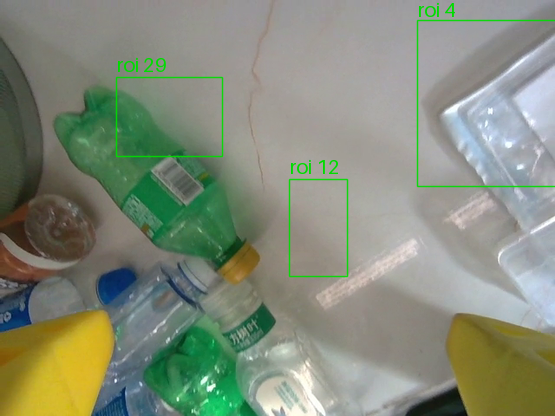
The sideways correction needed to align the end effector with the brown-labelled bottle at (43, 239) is seven inches to the left.
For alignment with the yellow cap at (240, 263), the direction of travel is left.
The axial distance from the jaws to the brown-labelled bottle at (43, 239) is five inches.
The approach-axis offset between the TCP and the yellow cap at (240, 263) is five inches.
